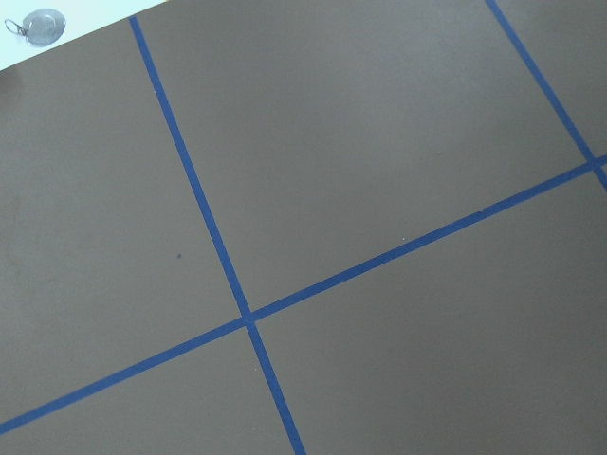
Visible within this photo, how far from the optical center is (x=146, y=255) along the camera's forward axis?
475mm

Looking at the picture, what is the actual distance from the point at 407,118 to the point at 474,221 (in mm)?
136

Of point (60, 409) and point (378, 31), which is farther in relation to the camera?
point (378, 31)

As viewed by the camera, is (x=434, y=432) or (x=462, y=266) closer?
(x=434, y=432)

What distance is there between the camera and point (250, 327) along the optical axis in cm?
45.3

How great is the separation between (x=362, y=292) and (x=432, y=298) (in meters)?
0.071

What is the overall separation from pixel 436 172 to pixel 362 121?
100 millimetres

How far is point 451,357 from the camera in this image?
437 millimetres

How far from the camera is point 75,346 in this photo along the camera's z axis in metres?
0.457

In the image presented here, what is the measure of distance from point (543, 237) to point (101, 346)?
0.473 meters

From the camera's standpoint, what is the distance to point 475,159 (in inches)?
18.96

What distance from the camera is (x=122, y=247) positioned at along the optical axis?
47.8 centimetres

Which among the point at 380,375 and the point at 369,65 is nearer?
the point at 380,375

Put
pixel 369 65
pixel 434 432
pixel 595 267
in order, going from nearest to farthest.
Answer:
pixel 434 432 < pixel 595 267 < pixel 369 65

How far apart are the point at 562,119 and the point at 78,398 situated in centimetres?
59.5

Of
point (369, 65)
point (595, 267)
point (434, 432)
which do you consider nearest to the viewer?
point (434, 432)

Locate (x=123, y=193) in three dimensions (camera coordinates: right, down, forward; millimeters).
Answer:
(-201, -40, 492)

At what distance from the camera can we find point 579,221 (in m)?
0.461

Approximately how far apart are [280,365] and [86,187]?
0.292 metres

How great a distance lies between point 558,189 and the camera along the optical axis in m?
0.470

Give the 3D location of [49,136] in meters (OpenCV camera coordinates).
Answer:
(-0.296, -0.108, 0.512)

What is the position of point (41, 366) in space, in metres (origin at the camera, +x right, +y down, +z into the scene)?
(-0.271, 0.142, 0.454)

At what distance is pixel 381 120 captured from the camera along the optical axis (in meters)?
0.497
